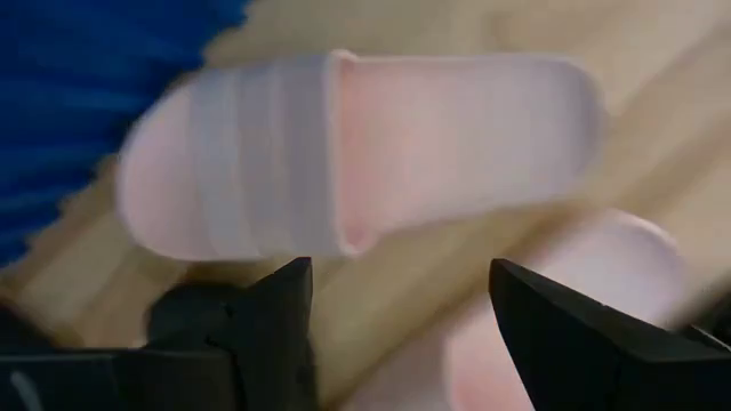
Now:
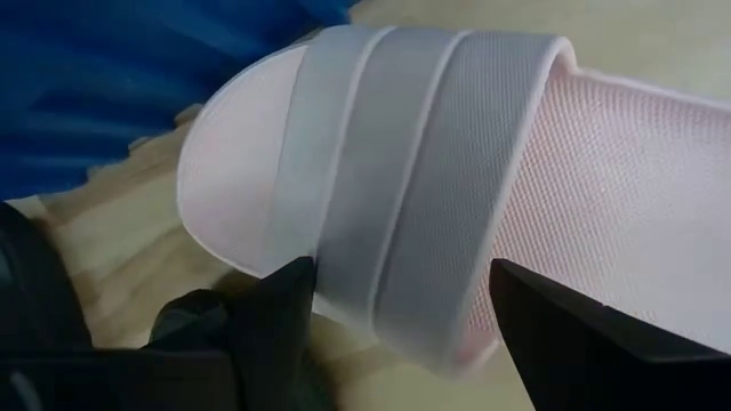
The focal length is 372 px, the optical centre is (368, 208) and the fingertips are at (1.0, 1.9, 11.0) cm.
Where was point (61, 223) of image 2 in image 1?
[18, 291]
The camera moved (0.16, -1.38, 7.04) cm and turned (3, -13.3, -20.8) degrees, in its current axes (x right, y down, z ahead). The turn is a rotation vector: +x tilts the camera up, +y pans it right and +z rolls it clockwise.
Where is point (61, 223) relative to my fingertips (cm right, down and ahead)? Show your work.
Same point in image 1: (18, 291)
Lens distortion: small
Corrected for the turn = (18, 291) rotated by (-3, 13.3, 20.8) degrees = (143, 200)
Shift in x = 143 - 61 = 82 px
Pixels from centre = 143 - 368 = -225 px
Depth = (focal length * move right - pixels from centre * move ahead) / shift = (372 * 0.16 - (-225) * 7.04) / 82 = (59.52 - (-1584)) / 82 = 1643.52 / 82 = 20.0 cm
Right of the camera ~ -16.8 cm
Down from the camera ~ 0.8 cm
From the fingertips = (right, down, depth) - fingertips = (-16.8, 0.8, 20.0) - (1.0, 1.9, 11.0) = (-17.8, -1.1, 9.0) cm
Between the fingers? no
